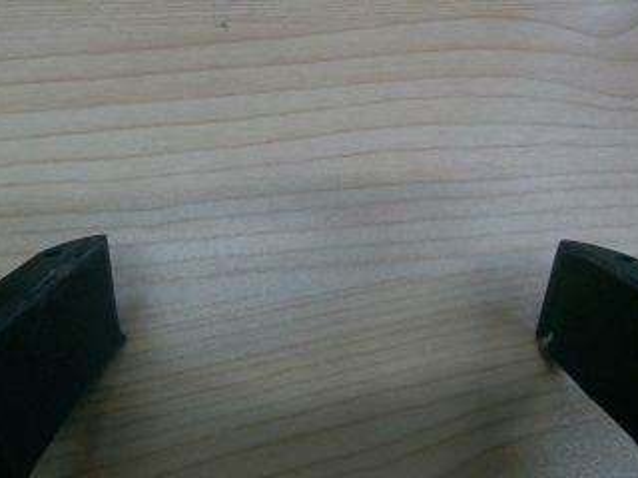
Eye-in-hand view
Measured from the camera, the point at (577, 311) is 7.9 centimeters away.
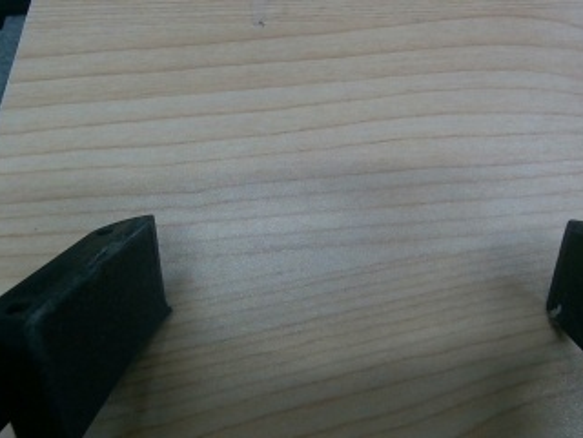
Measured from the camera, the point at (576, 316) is 7.4 centimeters away.
